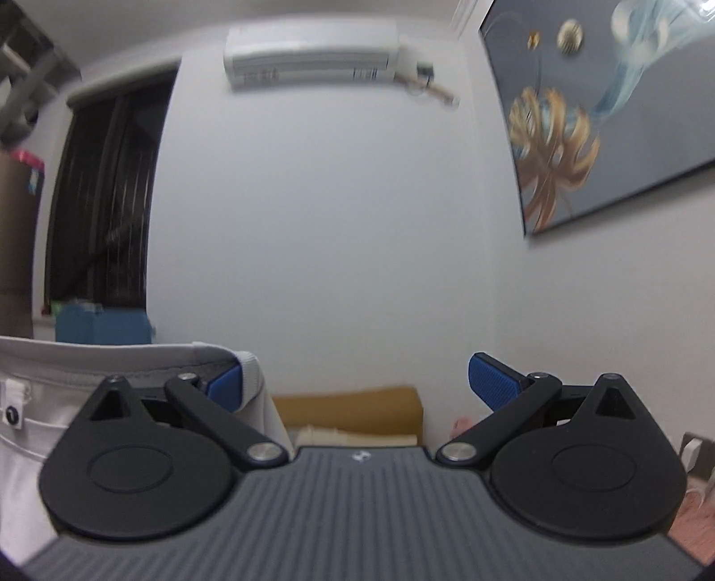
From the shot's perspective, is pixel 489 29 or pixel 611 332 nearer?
pixel 611 332

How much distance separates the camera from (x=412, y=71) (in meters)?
1.42

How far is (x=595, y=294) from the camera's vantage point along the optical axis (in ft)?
2.38

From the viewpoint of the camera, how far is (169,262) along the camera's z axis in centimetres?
127.5

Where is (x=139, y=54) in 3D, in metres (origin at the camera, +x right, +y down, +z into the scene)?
(-1.377, -1.374, 1.338)

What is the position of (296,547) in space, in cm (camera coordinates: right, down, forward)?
(-0.9, 3.7, 3.4)

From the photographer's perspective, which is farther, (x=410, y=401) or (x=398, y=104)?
(x=398, y=104)

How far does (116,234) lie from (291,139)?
102.5 cm

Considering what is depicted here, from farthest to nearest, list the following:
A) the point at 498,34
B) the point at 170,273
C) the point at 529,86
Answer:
the point at 170,273 > the point at 498,34 > the point at 529,86

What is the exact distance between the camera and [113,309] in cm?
131.4

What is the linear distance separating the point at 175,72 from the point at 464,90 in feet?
5.17

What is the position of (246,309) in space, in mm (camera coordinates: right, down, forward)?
(-467, 128, 1280)

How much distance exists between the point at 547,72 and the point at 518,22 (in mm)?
289

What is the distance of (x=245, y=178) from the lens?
132.5cm

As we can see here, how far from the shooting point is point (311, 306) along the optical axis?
1.30 metres

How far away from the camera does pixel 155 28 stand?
1271 mm

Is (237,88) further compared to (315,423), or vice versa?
(237,88)

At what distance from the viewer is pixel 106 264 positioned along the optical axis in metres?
1.35

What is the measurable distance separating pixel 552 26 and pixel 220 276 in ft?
4.99

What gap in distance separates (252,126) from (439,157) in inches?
33.79

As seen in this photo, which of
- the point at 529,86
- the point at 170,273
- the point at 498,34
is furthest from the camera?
the point at 170,273

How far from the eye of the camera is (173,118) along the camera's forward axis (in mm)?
1327

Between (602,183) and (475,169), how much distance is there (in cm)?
80.1
